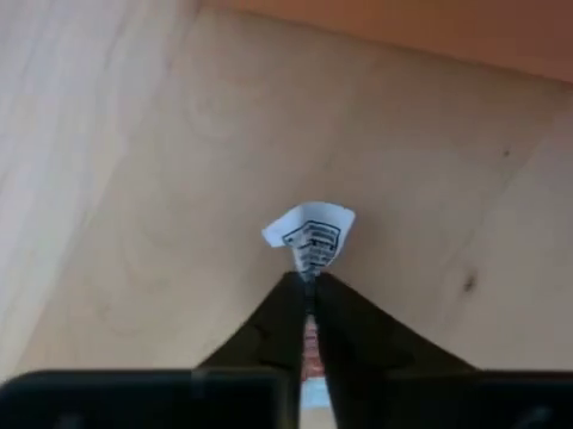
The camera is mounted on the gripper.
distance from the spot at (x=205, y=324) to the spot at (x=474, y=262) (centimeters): 7
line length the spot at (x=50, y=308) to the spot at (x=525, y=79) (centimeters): 14
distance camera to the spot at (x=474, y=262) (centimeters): 10
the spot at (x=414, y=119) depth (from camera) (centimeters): 10
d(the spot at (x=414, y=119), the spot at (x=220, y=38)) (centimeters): 5
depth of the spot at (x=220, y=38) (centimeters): 10
